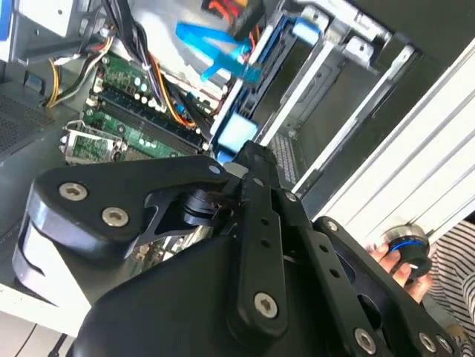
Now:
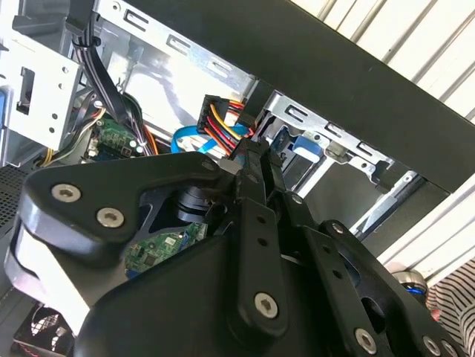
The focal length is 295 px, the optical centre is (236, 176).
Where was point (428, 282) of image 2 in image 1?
[430, 238]
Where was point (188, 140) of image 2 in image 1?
[191, 68]
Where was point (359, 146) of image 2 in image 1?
[356, 19]
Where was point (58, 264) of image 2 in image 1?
on the gripper
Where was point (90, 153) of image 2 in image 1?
[96, 89]
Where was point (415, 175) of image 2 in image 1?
[412, 53]
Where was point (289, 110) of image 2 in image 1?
out of view
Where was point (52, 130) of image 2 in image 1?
[60, 12]
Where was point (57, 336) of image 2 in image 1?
hidden
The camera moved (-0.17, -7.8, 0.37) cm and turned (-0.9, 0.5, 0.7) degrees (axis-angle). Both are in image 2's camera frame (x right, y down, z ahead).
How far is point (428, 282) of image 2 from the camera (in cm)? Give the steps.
Match in image 1: (430, 238)
Lens distortion: small
With the camera's turn undone = (430, 238) rotated by (0.9, -0.5, -0.7) degrees = (426, 231)
Disparity in y = 231 − 282 = -51 px
Pixels from centre = 231 − 176 = 55 px
Depth = (focal length × move down − pixels from centre × move ahead) / disparity = (295 × (-7.8) − 55 × 0.37) / (-51) = (-2301 − 20.35) / (-51) = -2321.35 / (-51) = 45.5 cm
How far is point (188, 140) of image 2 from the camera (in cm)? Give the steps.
Match in image 1: (191, 68)
Lens distortion: small
With the camera's turn undone = (191, 68) rotated by (0.9, -0.5, -0.7) degrees = (187, 63)
Disparity in y = 63 − 140 = -77 px
Pixels from centre = 63 − 176 = -113 px
Depth = (focal length × move down − pixels from centre × move ahead) / disparity = (295 × (-7.8) − (-113) × 0.37) / (-77) = (-2301 − (-41.81)) / (-77) = -2259.19 / (-77) = 29.3 cm
